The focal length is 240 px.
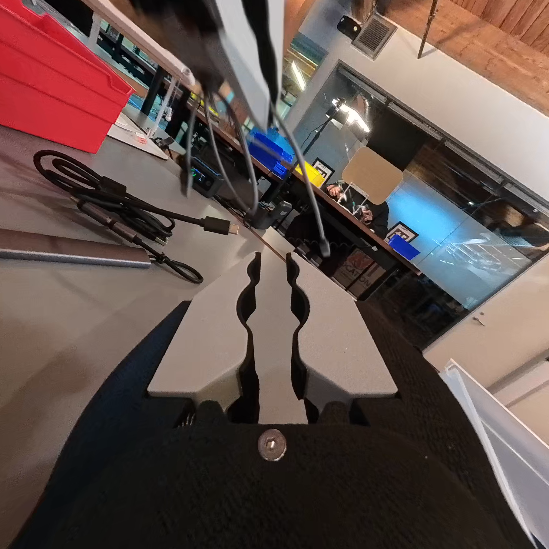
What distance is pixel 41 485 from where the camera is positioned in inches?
3.70

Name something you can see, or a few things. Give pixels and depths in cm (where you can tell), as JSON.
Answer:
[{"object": "glass partition", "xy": [455, 236]}, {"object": "long grey bench", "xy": [62, 315], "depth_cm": 14.7}, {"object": "wall vent", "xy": [373, 35], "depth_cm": 325.0}, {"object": "yellow bin", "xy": [311, 173]}]

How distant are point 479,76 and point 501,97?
0.37 m

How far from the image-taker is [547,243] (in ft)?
9.93

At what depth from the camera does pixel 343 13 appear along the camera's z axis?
333.8 cm

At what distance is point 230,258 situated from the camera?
1.190ft

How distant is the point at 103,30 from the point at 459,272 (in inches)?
174.92

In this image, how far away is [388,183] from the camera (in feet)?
5.03

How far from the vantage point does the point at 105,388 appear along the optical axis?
0.213ft

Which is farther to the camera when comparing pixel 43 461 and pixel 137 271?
pixel 137 271

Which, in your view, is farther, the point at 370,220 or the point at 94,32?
the point at 370,220

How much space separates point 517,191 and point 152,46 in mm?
4234

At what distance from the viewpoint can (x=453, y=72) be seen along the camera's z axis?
3.03 m

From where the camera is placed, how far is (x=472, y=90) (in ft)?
9.82

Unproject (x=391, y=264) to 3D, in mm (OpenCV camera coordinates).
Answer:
(779, -65, 1622)

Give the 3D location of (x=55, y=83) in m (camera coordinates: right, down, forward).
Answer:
(-0.227, -0.198, 0.255)

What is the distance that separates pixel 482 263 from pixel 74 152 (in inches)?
168.10

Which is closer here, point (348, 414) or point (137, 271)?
point (348, 414)
